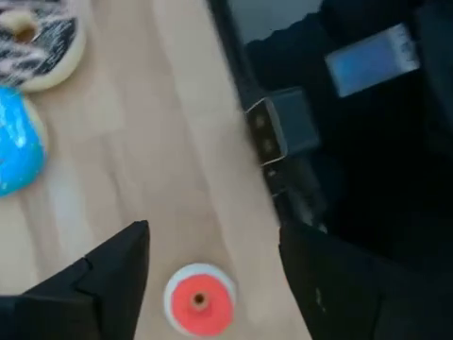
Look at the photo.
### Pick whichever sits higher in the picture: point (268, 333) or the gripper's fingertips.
The gripper's fingertips.

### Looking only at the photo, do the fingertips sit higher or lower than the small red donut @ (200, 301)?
Higher.

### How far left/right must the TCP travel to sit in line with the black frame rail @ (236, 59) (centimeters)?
Right 3.2 cm.

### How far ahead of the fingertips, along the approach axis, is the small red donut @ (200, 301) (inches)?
2.6 in.

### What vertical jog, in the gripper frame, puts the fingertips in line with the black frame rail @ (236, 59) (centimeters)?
Up 5.8 cm.

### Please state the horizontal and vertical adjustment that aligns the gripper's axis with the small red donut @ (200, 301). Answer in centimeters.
Right 0.1 cm and down 9.6 cm.

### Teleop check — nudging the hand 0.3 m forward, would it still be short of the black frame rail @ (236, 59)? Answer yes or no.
No.

